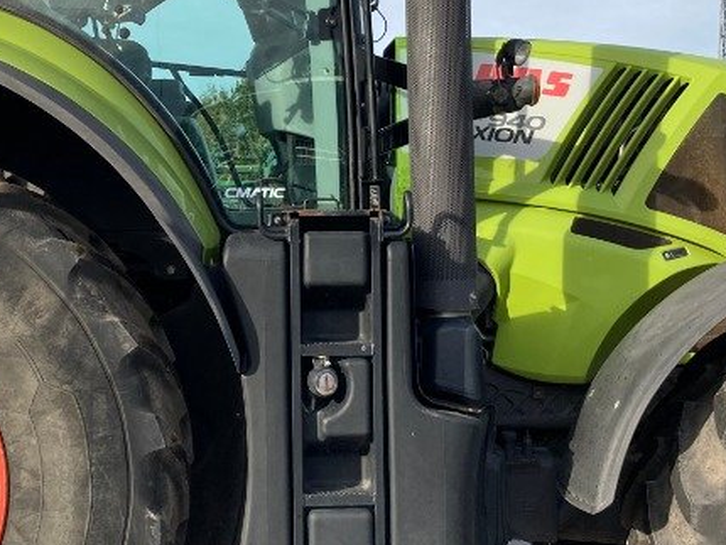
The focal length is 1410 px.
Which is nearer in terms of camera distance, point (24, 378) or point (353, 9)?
point (24, 378)

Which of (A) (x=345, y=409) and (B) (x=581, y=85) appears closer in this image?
(A) (x=345, y=409)

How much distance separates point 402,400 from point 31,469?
82 cm

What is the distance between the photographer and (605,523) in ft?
12.1

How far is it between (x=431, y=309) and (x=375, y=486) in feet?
1.39

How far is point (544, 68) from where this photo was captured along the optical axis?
13.3ft

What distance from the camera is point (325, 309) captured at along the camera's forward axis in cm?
318

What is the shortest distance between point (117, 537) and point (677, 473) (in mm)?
1265

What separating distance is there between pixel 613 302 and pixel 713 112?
0.65m

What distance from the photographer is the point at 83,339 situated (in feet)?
9.67

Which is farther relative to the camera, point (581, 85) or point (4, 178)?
point (581, 85)

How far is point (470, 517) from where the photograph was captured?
317 cm

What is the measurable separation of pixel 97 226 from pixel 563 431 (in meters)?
1.34

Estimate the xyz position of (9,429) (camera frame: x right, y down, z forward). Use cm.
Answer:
(-75, 33, 297)

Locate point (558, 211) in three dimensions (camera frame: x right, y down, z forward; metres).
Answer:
(0.52, -0.16, 3.82)

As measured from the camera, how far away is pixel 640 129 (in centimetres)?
394

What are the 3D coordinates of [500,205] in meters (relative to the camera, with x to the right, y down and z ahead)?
(0.37, -0.18, 3.86)

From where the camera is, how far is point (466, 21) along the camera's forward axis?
10.7 ft

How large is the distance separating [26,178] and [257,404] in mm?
927

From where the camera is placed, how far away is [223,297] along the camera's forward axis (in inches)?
124

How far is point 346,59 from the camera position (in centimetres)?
349
